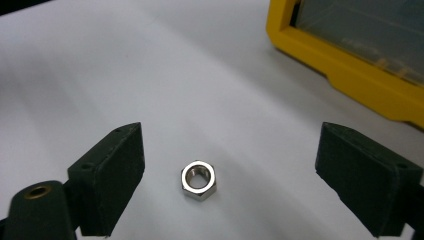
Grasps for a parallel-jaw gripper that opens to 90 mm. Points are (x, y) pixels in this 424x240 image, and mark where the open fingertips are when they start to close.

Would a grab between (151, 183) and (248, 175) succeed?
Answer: Yes

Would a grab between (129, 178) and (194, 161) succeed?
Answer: No

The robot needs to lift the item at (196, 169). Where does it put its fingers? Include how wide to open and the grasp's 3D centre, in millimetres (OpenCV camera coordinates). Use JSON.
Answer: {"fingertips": [[165, 191], [231, 173]], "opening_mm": 43, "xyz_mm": [-8, 39, 136]}

